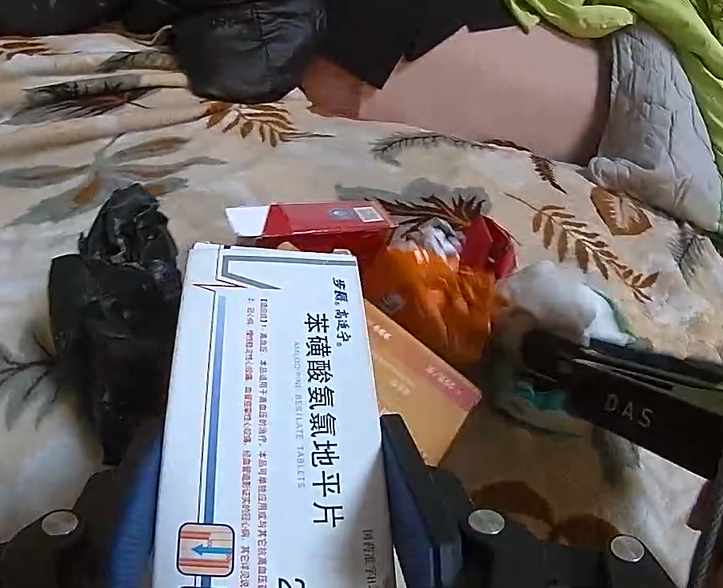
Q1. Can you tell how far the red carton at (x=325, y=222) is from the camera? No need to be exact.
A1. Its depth is about 23cm.

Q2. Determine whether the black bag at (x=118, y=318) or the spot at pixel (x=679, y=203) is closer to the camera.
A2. The black bag at (x=118, y=318), I think.

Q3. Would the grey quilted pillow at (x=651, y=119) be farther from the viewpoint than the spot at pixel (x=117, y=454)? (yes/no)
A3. Yes.

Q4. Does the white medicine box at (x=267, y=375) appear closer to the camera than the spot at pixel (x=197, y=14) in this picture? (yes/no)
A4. Yes.

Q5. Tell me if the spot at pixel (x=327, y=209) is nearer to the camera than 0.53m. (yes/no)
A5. Yes.

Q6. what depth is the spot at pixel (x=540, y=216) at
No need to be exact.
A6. It's about 47cm away.

